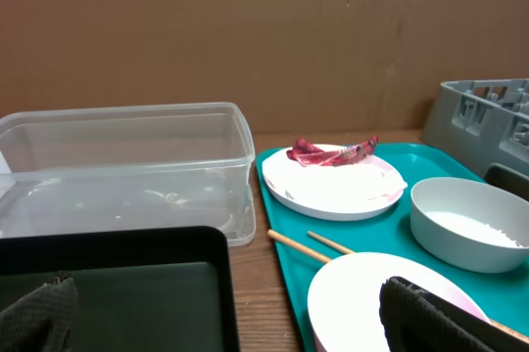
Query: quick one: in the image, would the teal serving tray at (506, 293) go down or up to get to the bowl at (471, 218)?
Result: up
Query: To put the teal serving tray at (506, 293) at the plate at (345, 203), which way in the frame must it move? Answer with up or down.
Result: up
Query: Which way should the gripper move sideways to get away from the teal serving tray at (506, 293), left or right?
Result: left
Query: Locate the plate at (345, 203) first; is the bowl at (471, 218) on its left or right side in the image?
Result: right
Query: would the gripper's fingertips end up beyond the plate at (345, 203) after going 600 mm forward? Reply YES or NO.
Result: YES
